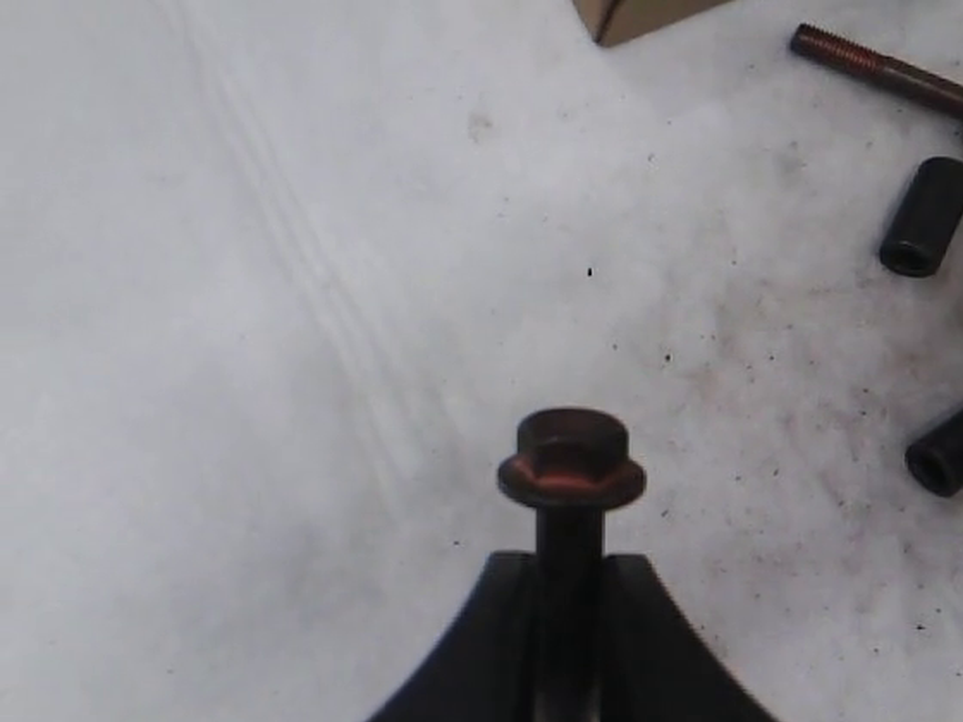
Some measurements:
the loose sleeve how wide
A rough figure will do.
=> 18 mm
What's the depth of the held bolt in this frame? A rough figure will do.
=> 101 mm
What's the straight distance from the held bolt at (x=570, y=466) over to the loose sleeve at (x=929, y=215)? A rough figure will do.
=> 195 mm
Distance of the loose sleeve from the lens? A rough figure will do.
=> 252 mm
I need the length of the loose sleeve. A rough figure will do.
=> 37 mm
